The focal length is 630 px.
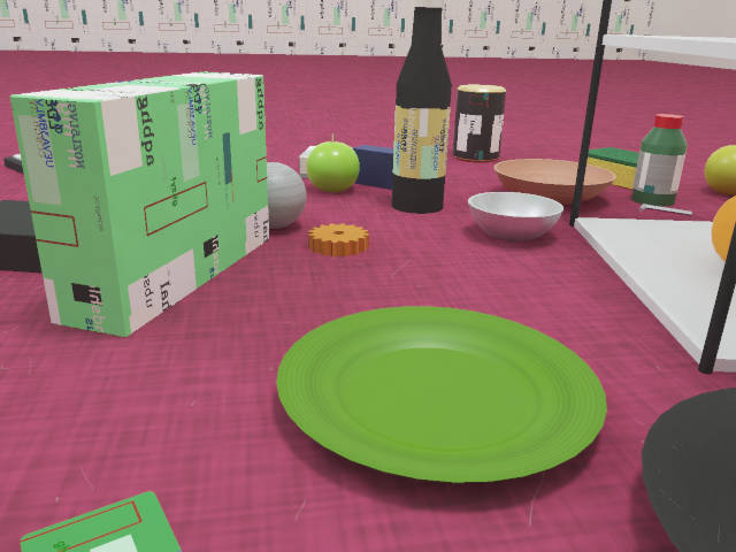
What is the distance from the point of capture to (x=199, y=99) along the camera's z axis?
1.525ft

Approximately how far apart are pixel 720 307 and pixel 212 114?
376 mm

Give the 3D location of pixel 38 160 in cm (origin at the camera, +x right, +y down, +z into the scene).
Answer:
(-20.4, -7.2, 38.9)

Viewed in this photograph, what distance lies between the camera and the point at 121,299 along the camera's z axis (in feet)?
1.344

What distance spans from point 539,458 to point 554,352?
10.8 cm

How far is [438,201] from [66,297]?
0.417 m

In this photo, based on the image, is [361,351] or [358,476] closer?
[358,476]

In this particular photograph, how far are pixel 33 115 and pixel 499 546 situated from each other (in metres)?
0.350

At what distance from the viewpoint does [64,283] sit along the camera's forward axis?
41.9 cm

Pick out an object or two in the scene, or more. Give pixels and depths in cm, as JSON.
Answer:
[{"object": "can", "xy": [478, 123], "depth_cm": 94.8}, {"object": "box", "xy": [142, 191], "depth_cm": 41.5}, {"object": "bottle", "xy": [660, 162], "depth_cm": 74.3}, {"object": "gear", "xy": [338, 239], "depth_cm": 57.5}]

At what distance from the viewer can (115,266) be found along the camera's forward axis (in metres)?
0.401

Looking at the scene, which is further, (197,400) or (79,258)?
(79,258)

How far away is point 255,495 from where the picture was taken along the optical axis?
28.5 centimetres

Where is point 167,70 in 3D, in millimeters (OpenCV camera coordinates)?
(-780, -798, 2447)

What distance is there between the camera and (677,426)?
1.006 ft

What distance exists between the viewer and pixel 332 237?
22.85 inches

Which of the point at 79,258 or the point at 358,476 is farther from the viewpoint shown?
the point at 79,258

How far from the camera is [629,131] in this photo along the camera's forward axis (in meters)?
1.300
